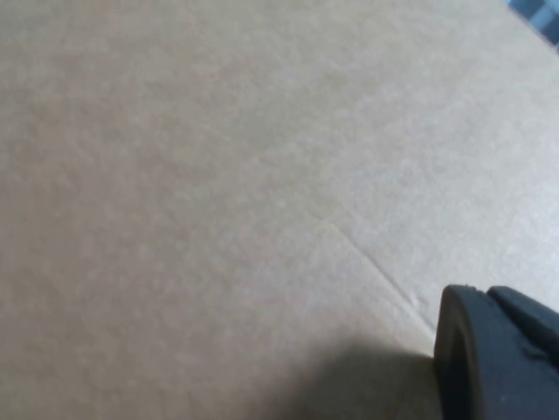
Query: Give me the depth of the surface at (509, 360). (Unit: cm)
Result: Around 8.5 centimeters.
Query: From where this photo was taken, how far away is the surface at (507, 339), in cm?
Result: Around 9.2 centimeters.
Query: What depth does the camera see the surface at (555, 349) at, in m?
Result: Around 0.088 meters.
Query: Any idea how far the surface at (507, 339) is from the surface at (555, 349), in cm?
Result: Around 0.7 centimeters.
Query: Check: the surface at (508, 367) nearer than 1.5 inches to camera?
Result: No.
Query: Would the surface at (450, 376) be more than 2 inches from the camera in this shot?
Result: Yes.
